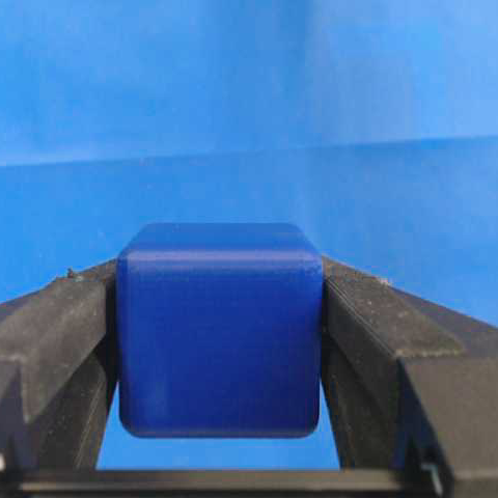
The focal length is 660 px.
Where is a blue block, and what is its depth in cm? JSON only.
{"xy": [218, 328], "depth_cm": 13.5}
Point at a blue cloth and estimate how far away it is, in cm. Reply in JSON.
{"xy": [223, 103], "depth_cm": 36.3}
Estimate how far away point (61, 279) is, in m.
0.138
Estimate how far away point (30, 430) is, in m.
0.112
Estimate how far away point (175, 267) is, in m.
0.133
